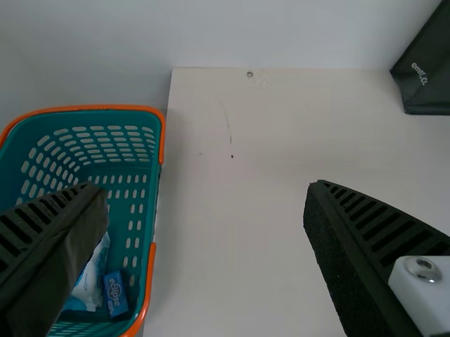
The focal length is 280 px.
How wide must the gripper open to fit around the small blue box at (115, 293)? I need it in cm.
3.8 cm
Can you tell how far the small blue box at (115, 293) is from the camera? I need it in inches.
19.8 in
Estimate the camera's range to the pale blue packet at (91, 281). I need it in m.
0.489 m
